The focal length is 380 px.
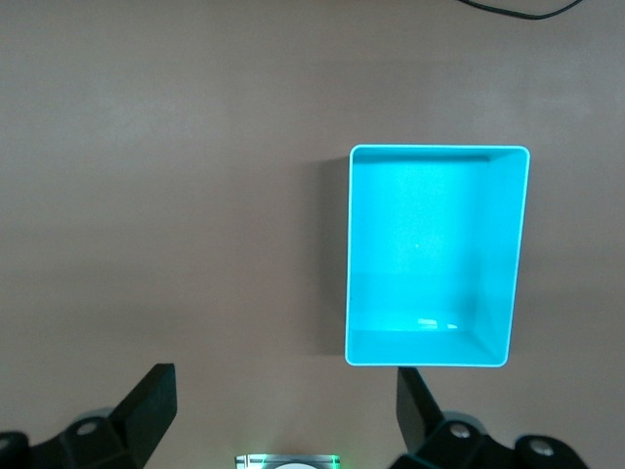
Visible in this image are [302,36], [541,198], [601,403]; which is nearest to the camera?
[302,36]

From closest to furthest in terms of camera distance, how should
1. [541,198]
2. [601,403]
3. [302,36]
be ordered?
[302,36] < [541,198] < [601,403]

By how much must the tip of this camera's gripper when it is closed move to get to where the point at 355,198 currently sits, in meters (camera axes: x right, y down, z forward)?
(0.075, -0.118, 0.430)

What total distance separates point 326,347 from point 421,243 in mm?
235

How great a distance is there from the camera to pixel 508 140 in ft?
1.89

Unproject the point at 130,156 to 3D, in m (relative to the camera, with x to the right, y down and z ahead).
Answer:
(-0.289, -0.124, 0.589)

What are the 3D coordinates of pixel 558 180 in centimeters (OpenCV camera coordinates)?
(37.9, -8.7, 58.4)

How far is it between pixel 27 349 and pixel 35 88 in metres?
0.43

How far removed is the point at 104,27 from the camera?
1.822ft

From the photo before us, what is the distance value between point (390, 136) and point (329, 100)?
107 mm

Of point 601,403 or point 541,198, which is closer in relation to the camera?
point 541,198

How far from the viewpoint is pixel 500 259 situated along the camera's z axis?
557 millimetres

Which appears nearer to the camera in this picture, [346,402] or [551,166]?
[551,166]

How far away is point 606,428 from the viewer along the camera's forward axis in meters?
0.66

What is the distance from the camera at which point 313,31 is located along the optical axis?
0.55 metres

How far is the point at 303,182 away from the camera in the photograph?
1.942ft

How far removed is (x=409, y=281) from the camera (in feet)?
2.03

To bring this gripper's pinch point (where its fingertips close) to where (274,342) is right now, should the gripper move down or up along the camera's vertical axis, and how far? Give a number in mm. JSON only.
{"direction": "down", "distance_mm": 121}

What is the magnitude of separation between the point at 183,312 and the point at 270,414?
0.783 ft

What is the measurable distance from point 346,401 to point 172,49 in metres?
0.63

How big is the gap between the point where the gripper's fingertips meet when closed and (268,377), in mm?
527

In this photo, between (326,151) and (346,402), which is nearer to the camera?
(326,151)

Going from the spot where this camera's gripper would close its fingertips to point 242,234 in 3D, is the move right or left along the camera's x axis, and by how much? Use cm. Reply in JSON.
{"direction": "left", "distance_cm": 10.5}

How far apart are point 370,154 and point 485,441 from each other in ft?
1.64

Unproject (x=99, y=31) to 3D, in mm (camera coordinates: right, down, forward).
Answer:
(-321, -304, 556)

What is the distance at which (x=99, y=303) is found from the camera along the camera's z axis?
633mm

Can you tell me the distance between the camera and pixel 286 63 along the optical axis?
0.56 metres
